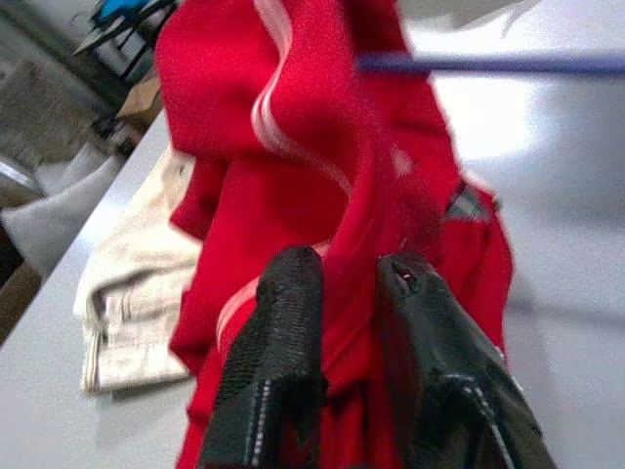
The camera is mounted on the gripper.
The z-distance from the camera to point 430,299 is 3 inches.
Seen from the camera, point 314,328 lies at a depth of 3 inches.
In this image, the depth of point 438,144 is roughly 6 inches.
Along the camera's viewing axis, point 364,354 is 4 inches out.
Along the camera's viewing axis, point 347,338 is 4 inches out.
In this image, the depth of point 474,24 is roughly 13 inches.
The distance between the lens and point 124,266 is 14 inches.
